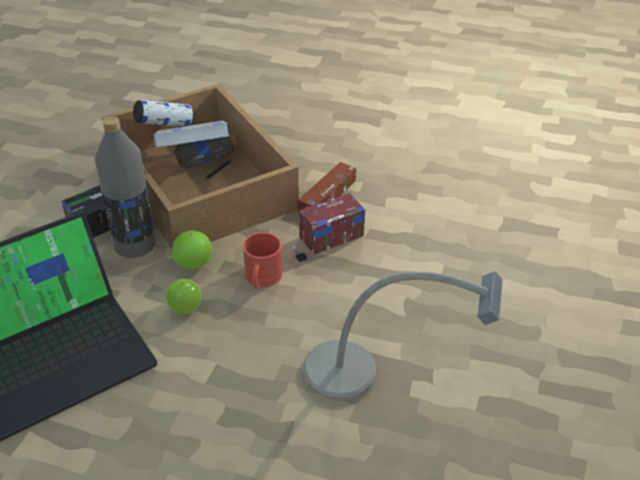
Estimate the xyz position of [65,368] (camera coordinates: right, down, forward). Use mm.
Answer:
(-457, 231, 1403)

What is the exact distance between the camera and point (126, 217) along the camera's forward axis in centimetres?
156.6

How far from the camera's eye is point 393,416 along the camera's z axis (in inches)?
53.12

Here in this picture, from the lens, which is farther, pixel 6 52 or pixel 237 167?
pixel 6 52

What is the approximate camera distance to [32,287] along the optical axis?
144.9 cm

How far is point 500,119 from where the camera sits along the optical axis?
2.052 meters

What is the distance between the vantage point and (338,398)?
1.366m

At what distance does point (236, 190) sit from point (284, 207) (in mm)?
145

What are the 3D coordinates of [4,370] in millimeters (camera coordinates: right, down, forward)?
(-565, 234, 1397)

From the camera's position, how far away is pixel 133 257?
1639 millimetres

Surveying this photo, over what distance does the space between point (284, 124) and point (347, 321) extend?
840 mm

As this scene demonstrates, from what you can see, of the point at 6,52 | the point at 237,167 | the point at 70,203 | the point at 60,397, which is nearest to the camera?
the point at 60,397

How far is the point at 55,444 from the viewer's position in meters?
1.299

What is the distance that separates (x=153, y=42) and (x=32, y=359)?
4.037 feet

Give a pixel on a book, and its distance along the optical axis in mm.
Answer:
(190, 133), 1649 mm

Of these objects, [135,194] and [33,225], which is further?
[33,225]

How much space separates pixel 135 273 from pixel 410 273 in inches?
25.53

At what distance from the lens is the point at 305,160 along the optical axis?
1905 millimetres

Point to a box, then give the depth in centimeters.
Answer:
(329,186), 176.7 centimeters
